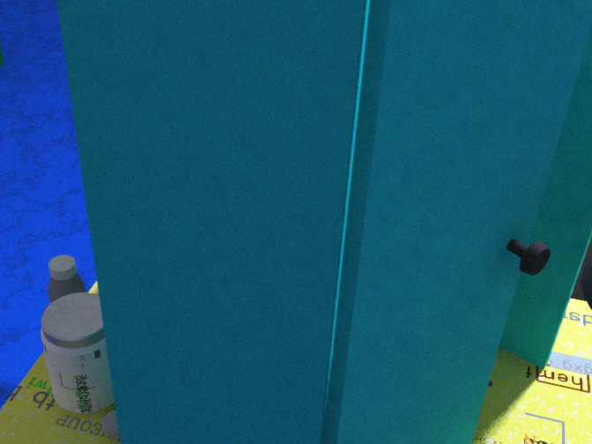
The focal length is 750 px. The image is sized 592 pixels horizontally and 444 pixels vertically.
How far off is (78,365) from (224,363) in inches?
11.74

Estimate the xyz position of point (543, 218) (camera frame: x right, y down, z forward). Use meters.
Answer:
(0.270, -0.004, 0.828)

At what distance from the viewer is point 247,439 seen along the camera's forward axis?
0.592 meters

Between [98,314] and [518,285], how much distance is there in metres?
0.481

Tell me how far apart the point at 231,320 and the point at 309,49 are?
212 mm

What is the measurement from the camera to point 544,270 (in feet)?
2.817

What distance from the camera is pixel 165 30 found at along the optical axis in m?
0.411

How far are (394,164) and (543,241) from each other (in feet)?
1.524

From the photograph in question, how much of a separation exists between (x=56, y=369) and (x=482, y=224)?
0.488 metres

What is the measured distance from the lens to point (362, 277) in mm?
472

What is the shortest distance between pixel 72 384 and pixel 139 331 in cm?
28.9

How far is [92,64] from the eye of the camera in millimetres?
438

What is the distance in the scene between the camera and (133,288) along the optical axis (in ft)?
1.755

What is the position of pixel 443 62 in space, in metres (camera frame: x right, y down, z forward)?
(0.082, -0.088, 0.419)

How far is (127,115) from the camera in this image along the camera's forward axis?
0.451 metres

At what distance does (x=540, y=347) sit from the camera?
0.912 metres

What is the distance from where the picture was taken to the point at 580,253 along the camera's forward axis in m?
0.821

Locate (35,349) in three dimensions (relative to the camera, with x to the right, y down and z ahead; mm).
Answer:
(-717, 351, 2054)
